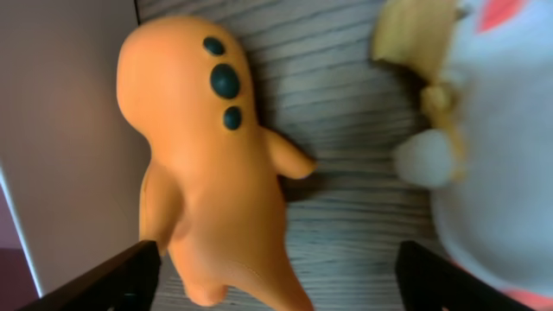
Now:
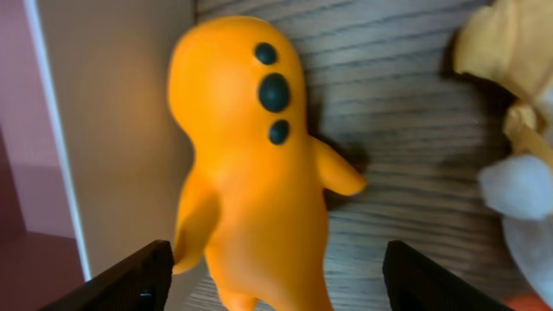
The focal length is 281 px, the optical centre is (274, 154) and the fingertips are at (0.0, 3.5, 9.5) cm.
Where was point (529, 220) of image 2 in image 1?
[438, 188]
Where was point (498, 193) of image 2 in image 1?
[408, 167]
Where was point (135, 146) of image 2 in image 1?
[81, 150]
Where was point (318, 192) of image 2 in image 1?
[272, 177]
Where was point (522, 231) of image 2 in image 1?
[442, 200]
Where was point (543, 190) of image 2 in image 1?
[441, 159]
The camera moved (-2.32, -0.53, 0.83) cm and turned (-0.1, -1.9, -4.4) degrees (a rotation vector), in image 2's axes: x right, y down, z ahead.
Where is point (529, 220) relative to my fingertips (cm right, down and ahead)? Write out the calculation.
Match in image 1: (438, 188)
Lens distortion: small
Corrected for the turn = (438, 188) rotated by (0.1, 1.9, 4.4) degrees = (448, 201)
Parallax in x = 448 - 529 = -81 px
Pixels from centre = 448 - 274 = 174 px
Depth = (focal length * move right - pixels from centre * move ahead) / parallax = (281 * (-2.32) - 174 * 0.83) / (-81) = (-651.92 - 144.42) / (-81) = -796.34 / (-81) = 9.8 cm
Right of the camera = (x - centre x) * depth / focal length = (529 - 274) * 9.8 / 281 = 8.9 cm
Down from the camera = (y - centre y) * depth / focal length = (220 - 154) * 9.8 / 281 = 2.3 cm
From the fingertips = (right, down, depth) - fingertips = (8.9, 2.3, 9.8) - (0.0, 3.5, 9.5) = (8.9, -1.2, 0.3) cm
Is that point where the fingertips would close? no
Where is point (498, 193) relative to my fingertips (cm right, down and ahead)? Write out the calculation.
Match in image 1: (408, 167)
Lens distortion: small
Corrected for the turn = (408, 167) rotated by (0.1, 1.9, 4.4) degrees = (418, 177)
Parallax in x = 418 - 498 = -80 px
Pixels from centre = 418 - 274 = 144 px
Depth = (focal length * move right - pixels from centre * move ahead) / parallax = (281 * (-2.32) - 144 * 0.83) / (-80) = (-651.92 - 119.52) / (-80) = -771.44 / (-80) = 9.6 cm
Right of the camera = (x - centre x) * depth / focal length = (498 - 274) * 9.6 / 281 = 7.7 cm
Down from the camera = (y - centre y) * depth / focal length = (193 - 154) * 9.6 / 281 = 1.3 cm
From the fingertips = (right, down, depth) - fingertips = (7.7, 1.3, 9.6) - (0.0, 3.5, 9.5) = (7.7, -2.2, 0.1) cm
Is that point where the fingertips would close? no
